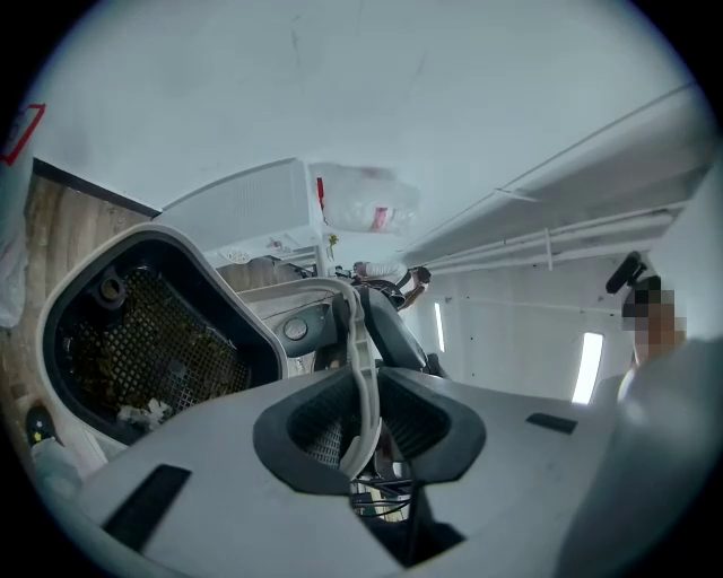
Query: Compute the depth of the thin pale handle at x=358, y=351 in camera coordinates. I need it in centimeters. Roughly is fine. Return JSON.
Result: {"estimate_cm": 11}
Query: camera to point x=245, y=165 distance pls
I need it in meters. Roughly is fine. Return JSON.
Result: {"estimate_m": 0.47}
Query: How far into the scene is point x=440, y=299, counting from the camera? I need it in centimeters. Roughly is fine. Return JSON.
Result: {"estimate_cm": 349}
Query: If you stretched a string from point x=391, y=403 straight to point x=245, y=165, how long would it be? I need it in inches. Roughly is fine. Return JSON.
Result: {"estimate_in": 31}
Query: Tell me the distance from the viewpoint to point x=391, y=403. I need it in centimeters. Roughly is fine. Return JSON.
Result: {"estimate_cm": 9}
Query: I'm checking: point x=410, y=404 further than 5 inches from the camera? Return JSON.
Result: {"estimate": false}
